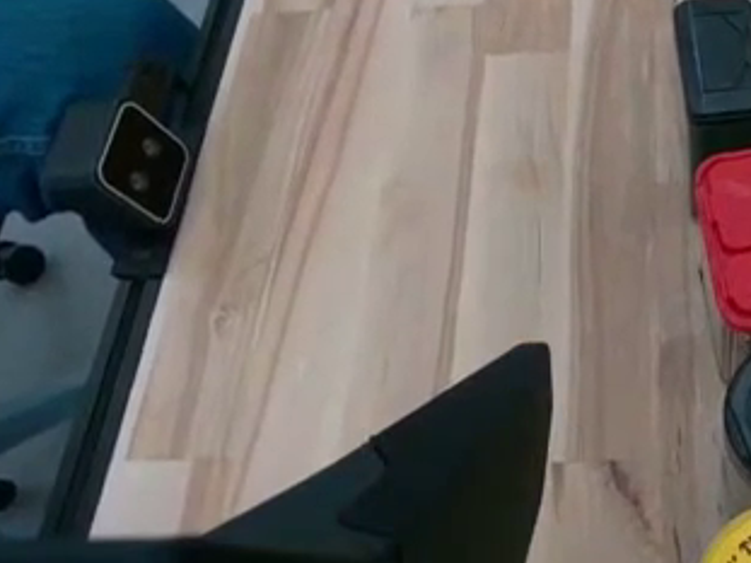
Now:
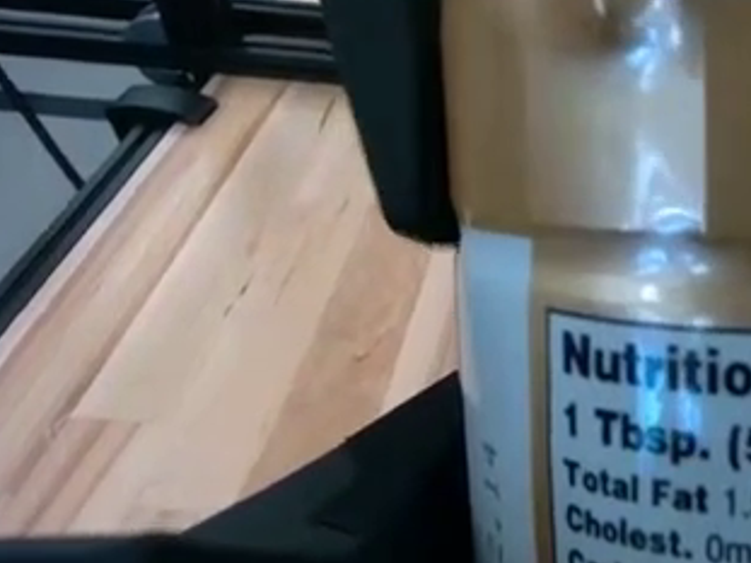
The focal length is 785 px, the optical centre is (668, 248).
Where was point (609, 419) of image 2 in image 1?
out of view
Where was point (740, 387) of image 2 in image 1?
out of view
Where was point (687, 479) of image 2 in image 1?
out of view
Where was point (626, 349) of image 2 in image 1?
out of view
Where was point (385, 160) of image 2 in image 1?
out of view
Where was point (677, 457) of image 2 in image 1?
out of view
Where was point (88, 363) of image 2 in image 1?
out of view
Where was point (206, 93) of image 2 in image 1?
out of view
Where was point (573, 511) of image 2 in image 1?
out of view
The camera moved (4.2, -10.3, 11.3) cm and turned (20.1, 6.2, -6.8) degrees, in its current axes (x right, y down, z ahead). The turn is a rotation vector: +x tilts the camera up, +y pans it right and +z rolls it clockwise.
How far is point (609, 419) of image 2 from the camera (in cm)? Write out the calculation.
Same point in image 1: out of view, so can't triangulate
Estimated depth ≈ 5.6 cm
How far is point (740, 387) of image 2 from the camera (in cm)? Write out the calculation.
Same point in image 1: out of view, so can't triangulate
Estimated depth ≈ 5.3 cm
